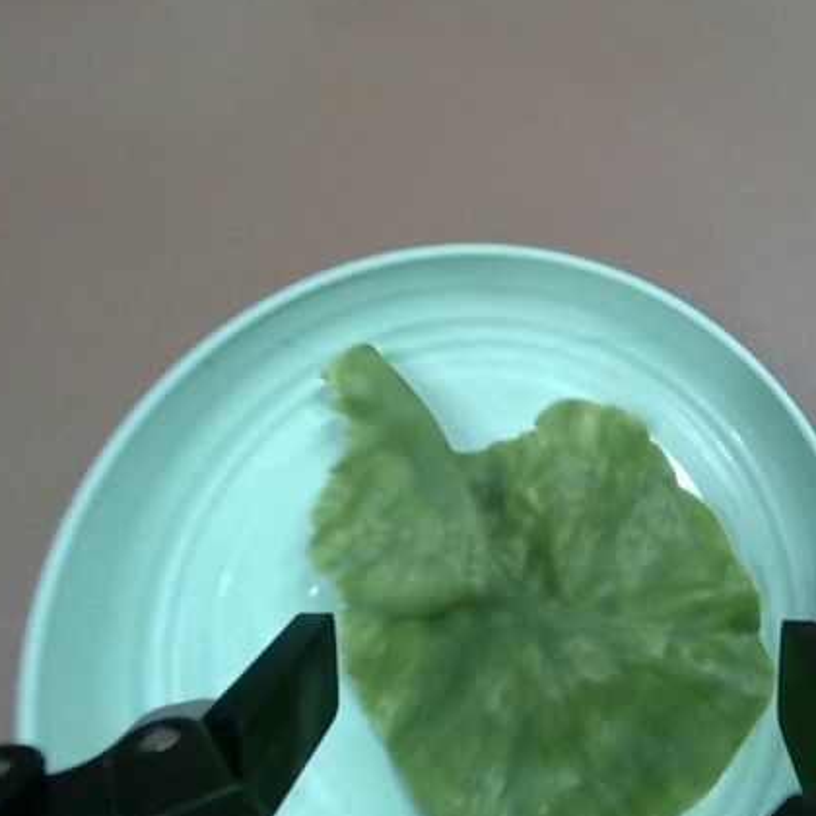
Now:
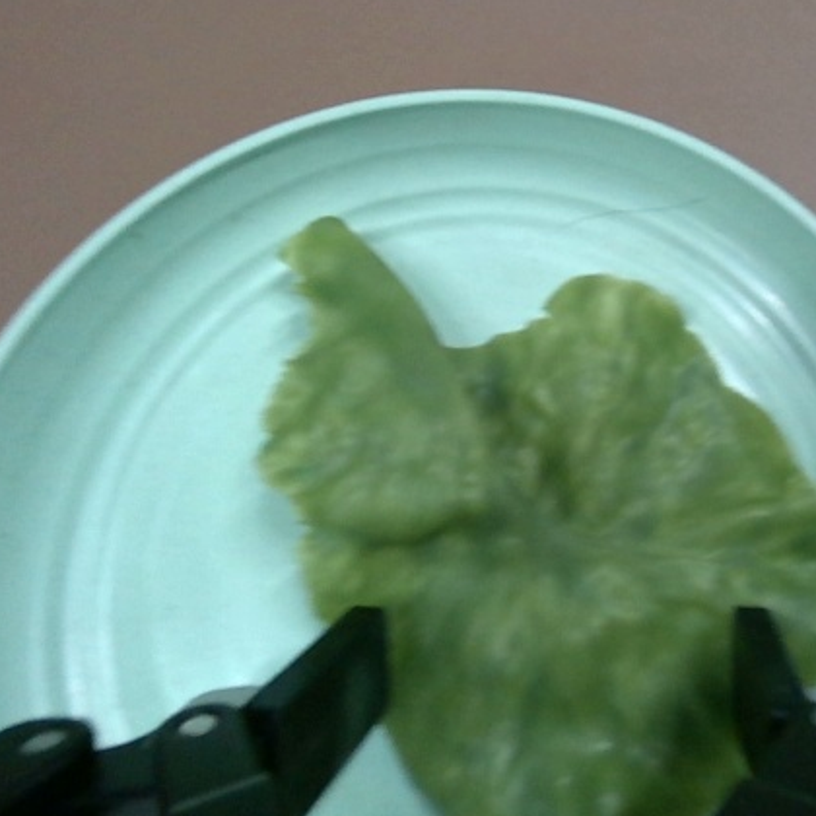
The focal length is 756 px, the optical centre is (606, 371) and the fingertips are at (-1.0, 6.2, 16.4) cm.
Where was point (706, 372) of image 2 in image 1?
[664, 475]
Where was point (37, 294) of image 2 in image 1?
[133, 414]
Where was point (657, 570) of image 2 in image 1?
[621, 640]
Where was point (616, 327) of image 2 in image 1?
[593, 442]
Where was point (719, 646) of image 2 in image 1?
[670, 701]
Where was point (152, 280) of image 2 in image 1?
[218, 396]
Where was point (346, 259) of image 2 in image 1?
[377, 383]
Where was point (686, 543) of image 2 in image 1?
[644, 618]
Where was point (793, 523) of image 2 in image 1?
[729, 604]
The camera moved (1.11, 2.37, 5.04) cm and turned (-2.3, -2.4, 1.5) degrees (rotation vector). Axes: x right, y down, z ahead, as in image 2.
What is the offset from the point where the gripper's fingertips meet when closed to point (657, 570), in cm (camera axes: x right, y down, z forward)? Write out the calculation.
In image 1: (621, 640)
Lens distortion: small
Without the rotation = (621, 640) rotated by (2.3, 2.4, -1.5) degrees = (659, 606)
Parallax in y = 606 − 570 = 36 px
Pixels from centre = 606 − 371 = 235 px
Depth = (focal length × move down − pixels from centre × move ahead) / parallax = (756 × 2.37 − 235 × 5.04) / 36 = (1791.72 − 1184.4) / 36 = 607.32 / 36 = 16.9 cm
Right of the camera = (x − centre x) × depth / focal length = (657 − 606) × 16.9 / 756 = 1.1 cm
Down from the camera = (y − centre y) × depth / focal length = (570 − 371) × 16.9 / 756 = 4.4 cm
Offset = (right, down, depth) − fingertips = (1.1, 4.4, 16.9) − (-1.0, 6.2, 16.4) = (2.1, -1.8, 0.5) cm
Between the fingers? maybe
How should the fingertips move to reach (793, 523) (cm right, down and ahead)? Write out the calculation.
In image 1: (729, 604)
Lens distortion: small
Without the rotation = (729, 604) rotated by (2.3, 2.4, -1.5) degrees = (766, 569)
Parallax in y = 569 − 523 = 46 px
Pixels from centre = 569 − 371 = 198 px
Depth = (focal length × move down − pixels from centre × move ahead) / parallax = (756 × 2.37 − 198 × 5.04) / 46 = (1791.72 − 997.92) / 46 = 793.8 / 46 = 17.3 cm
Right of the camera = (x − centre x) × depth / focal length = (793 − 606) × 17.3 / 756 = 4.3 cm
Down from the camera = (y − centre y) × depth / focal length = (523 − 371) × 17.3 / 756 = 3.5 cm
Offset = (right, down, depth) − fingertips = (4.3, 3.5, 17.3) − (-1.0, 6.2, 16.4) = (5.3, -2.7, 0.9) cm
Between the fingers? no
